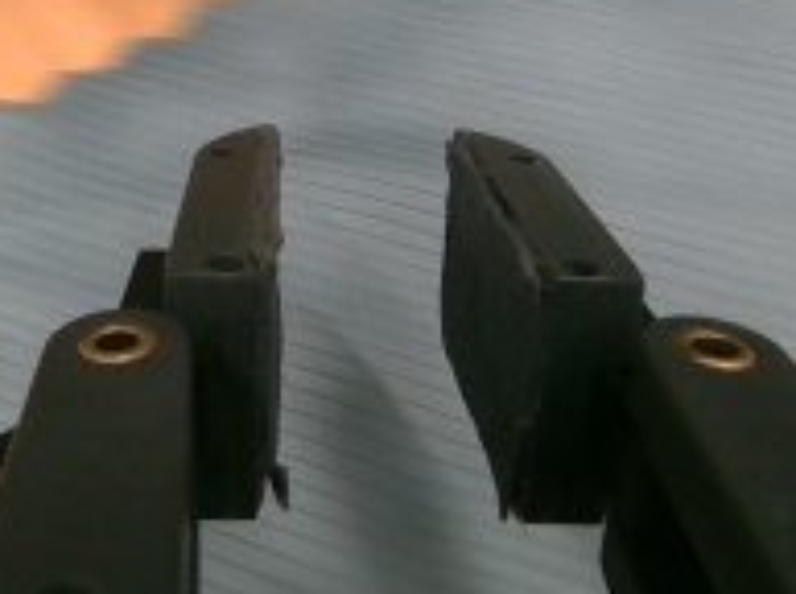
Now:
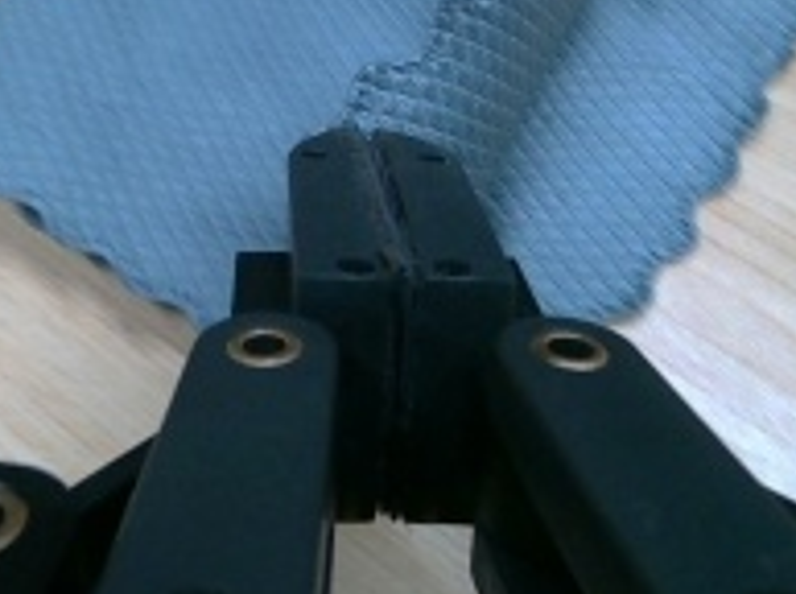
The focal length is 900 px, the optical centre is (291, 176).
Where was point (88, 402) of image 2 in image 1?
out of view
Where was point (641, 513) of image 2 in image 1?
on the gripper
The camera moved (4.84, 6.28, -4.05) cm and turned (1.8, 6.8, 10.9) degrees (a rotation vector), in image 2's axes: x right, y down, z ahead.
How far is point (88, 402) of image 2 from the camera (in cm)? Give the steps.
Match in image 1: out of view, so can't triangulate
Depth: about 12.6 cm
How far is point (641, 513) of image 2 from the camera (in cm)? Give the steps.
Match in image 1: it moves with the camera, so can't triangulate
Depth: about 5.4 cm
